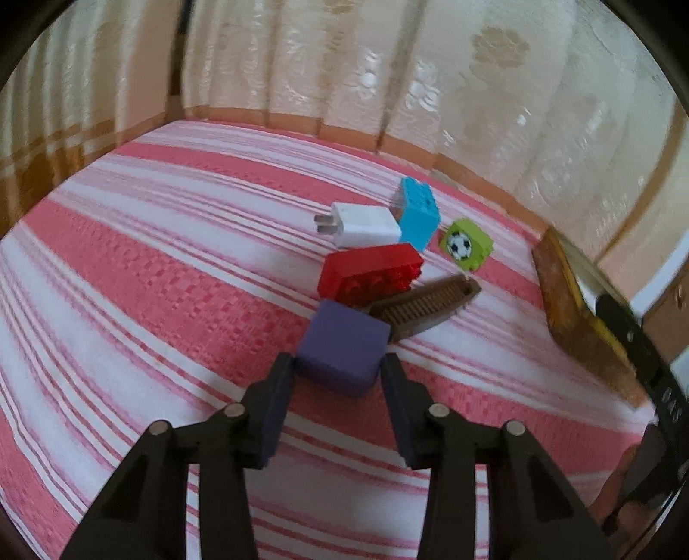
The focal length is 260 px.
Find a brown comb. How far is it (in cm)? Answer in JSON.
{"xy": [424, 306], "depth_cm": 15.9}
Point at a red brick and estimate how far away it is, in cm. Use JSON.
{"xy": [373, 274], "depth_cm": 14.4}
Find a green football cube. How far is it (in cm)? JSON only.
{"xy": [465, 244], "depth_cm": 21.5}
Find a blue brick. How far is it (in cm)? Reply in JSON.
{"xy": [418, 213], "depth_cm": 19.7}
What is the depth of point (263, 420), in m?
0.07
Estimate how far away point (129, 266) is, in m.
0.14
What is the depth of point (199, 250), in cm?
16.4
